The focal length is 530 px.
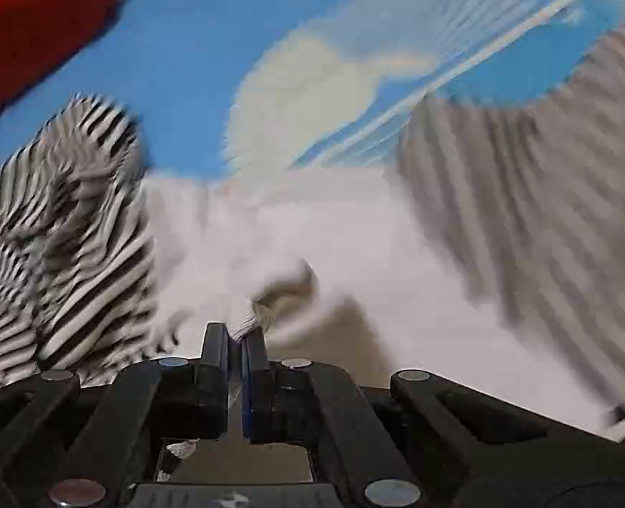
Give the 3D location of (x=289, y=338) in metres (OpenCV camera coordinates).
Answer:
(-0.012, 0.046, 0.292)

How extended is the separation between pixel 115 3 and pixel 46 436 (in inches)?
30.12

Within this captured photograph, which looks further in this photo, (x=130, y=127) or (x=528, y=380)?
(x=130, y=127)

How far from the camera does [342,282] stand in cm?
30.1

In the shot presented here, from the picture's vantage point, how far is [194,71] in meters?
0.492

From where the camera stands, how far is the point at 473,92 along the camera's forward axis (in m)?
0.343

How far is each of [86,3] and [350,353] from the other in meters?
0.602

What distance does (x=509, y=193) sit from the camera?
27.2 centimetres

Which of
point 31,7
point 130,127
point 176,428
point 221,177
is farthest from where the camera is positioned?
point 31,7

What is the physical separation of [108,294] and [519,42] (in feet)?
1.121

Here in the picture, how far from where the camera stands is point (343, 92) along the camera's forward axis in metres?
0.393

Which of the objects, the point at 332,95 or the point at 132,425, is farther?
the point at 332,95

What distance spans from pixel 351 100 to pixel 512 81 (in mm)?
120

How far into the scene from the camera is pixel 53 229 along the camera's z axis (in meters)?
0.417

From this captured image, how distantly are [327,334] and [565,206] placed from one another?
0.489ft

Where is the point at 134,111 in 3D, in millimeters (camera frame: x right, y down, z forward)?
(-175, -141, 497)

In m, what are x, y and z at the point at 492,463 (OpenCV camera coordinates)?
(0.025, 0.028, 0.066)

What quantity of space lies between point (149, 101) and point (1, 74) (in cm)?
30.1

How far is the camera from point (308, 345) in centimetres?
28.7

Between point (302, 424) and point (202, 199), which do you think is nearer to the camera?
point (302, 424)

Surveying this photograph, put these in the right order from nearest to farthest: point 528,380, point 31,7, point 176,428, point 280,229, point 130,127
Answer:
point 176,428
point 528,380
point 280,229
point 130,127
point 31,7

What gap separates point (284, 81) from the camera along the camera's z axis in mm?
427

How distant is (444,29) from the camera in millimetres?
388
